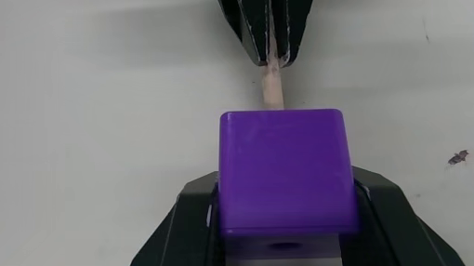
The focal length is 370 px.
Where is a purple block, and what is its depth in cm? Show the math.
Pixel: (287, 205)
Edge pixels: (219, 186), (353, 181)
Span in pixels = sqrt((353 - 219)^2 + (186 - 181)^2) = 134 px
True span: about 2.7 cm
Distance = focal length * true span / span in pixels = 370 * 2.7 / 134 = 7.5 cm
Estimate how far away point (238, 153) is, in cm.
7.7
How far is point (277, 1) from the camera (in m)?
0.091
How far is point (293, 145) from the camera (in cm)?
7.7
